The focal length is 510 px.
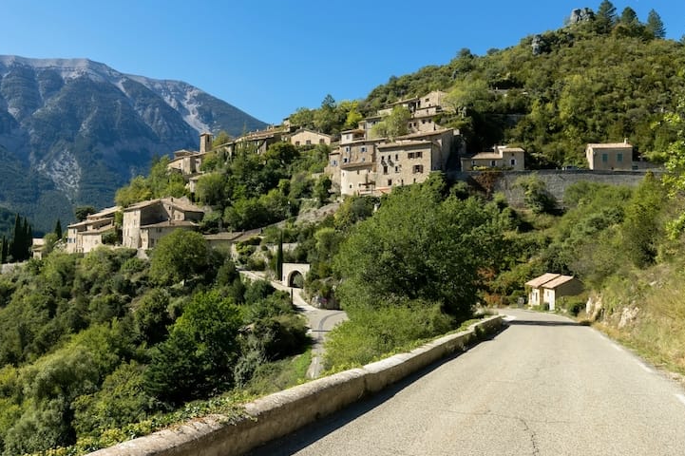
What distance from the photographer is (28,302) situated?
6481cm

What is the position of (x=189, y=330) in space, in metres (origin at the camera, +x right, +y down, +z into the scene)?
(-11.66, 7.79, 38.64)

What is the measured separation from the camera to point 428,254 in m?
22.3

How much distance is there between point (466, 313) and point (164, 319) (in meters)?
38.3

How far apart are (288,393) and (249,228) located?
7393cm

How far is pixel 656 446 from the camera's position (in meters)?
4.95

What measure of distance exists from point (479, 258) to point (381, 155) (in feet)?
161

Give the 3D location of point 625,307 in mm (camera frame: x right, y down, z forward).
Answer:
(12303, 3455, 22370)

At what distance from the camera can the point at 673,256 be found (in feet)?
67.5

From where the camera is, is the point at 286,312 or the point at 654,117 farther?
the point at 654,117

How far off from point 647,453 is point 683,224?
8.34 m

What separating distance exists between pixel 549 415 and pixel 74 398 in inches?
1567

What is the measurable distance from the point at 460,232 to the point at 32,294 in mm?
64616

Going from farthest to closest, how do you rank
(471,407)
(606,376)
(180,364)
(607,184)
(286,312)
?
(607,184), (286,312), (180,364), (606,376), (471,407)

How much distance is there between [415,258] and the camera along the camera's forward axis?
22.1 meters

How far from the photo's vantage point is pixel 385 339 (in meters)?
14.2

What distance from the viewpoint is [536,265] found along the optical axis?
55.6 m

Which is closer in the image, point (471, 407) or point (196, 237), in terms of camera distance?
point (471, 407)

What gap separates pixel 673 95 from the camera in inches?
3172

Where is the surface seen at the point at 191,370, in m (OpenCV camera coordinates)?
(-10.34, 9.72, 34.65)

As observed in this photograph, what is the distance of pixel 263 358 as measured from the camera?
36.5 metres

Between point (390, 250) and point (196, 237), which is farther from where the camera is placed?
point (196, 237)

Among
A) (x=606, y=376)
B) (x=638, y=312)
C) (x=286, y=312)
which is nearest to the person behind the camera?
(x=606, y=376)
